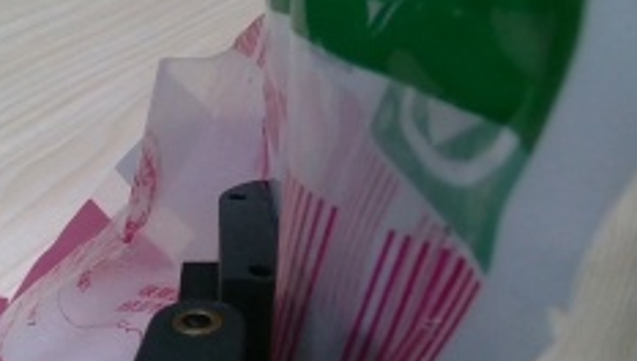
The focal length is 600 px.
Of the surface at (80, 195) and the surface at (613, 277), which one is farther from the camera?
The surface at (613, 277)

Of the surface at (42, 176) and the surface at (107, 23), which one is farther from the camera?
The surface at (107, 23)

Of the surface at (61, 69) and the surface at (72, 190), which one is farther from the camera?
The surface at (61, 69)

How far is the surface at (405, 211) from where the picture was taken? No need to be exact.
0.06 meters

